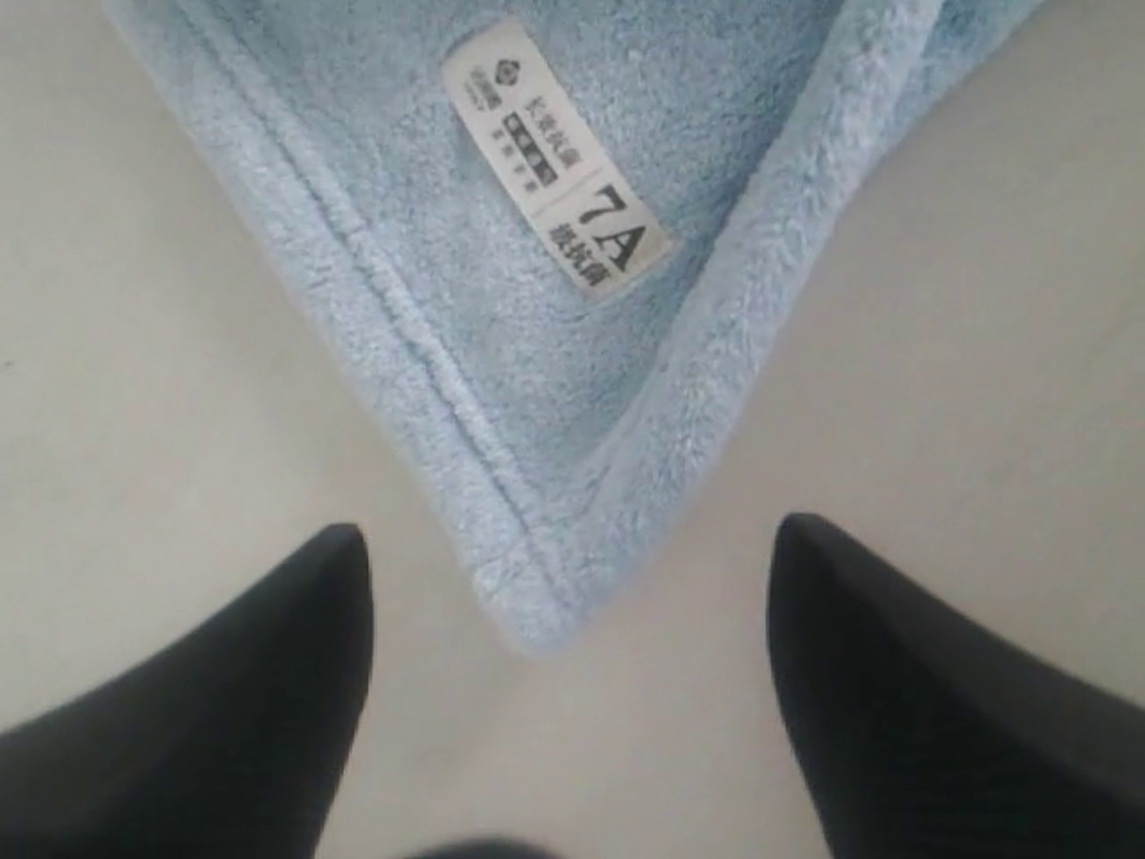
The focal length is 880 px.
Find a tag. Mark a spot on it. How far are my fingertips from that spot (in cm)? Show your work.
Where the fingertips would meet: pixel (580, 624), depth ~ 12.0 cm
Tag: pixel (546, 156), depth ~ 17.7 cm
Ahead = object depth - fingertip depth = 17.7 - 12.0 = 5.7 cm
Right of the fingertips ~ -0.6 cm
Down from the fingertips ~ -7.9 cm
Straight-line distance = sqrt(ahead**2 + right**2 + down**2) = sqrt(5.7**2 + (-0.6)**2 + (-7.9)**2) = 9.8 cm
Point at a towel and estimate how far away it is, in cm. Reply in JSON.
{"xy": [546, 215], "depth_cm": 17.8}
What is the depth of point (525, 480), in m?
0.181
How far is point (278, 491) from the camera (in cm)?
19.0
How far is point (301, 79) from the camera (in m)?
0.186
